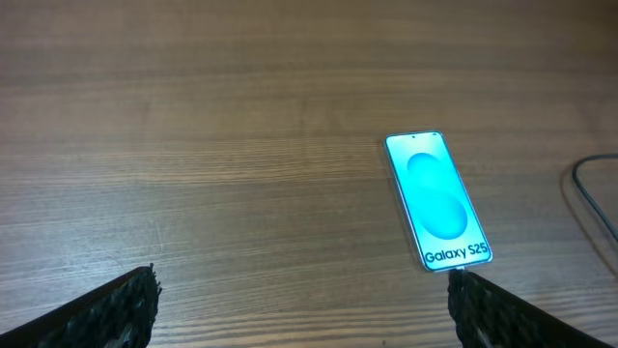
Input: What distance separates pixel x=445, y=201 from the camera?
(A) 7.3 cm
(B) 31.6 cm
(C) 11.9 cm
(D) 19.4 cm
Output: (B) 31.6 cm
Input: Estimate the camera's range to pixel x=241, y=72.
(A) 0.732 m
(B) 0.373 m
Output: (B) 0.373 m
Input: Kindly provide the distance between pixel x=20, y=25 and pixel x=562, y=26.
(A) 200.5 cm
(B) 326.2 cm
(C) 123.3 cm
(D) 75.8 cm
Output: (D) 75.8 cm
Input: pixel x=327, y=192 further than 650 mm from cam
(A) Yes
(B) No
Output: (B) No
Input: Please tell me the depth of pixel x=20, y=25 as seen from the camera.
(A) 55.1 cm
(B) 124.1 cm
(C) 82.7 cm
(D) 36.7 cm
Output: (D) 36.7 cm
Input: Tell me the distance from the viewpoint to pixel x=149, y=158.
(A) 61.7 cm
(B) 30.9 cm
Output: (B) 30.9 cm
